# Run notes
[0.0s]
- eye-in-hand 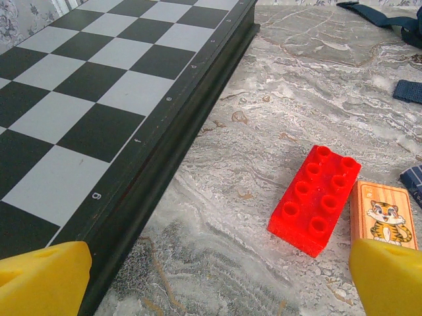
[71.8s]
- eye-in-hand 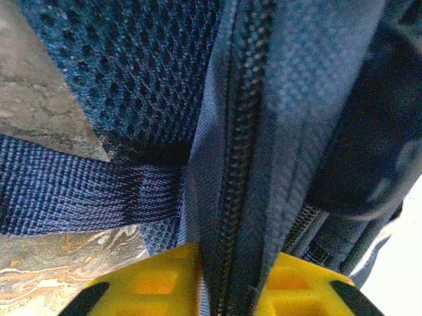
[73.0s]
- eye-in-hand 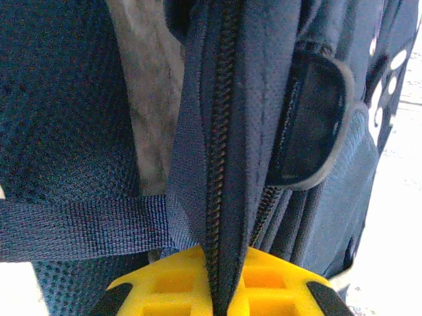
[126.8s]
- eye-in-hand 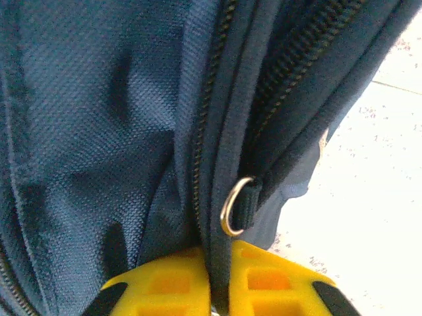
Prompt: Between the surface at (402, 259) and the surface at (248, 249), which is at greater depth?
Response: The surface at (402, 259) sits farther back.

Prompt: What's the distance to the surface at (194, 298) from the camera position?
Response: Looks like 5.7cm.

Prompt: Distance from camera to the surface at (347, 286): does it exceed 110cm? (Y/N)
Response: N

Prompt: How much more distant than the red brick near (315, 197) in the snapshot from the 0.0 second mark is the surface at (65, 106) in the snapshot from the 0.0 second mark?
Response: Approximately 2.7cm.

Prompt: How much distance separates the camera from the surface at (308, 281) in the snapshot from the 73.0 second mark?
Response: Maybe 6.3cm.

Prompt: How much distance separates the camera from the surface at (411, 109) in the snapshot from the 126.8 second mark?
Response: I'd say 62.4cm.

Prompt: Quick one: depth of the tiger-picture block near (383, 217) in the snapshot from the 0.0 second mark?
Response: It's roughly 14.5cm from the lens.

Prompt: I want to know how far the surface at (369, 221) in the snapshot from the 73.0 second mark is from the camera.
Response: Estimated at 64.3cm.

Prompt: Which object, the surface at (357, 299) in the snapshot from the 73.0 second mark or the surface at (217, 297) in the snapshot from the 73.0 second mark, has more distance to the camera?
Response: My answer is the surface at (357, 299) in the snapshot from the 73.0 second mark.

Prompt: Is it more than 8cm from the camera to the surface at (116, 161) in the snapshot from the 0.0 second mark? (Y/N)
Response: Y

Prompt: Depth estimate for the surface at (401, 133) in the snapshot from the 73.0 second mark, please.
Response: Somewhere near 64.8cm.

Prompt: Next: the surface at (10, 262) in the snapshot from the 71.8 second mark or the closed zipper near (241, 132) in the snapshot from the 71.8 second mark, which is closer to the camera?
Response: The closed zipper near (241, 132) in the snapshot from the 71.8 second mark sits closer.

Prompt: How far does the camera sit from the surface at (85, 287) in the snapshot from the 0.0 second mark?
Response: Roughly 9.2cm.

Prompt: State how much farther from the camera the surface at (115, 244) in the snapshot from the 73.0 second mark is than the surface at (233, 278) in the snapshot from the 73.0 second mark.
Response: That's about 5.3cm.

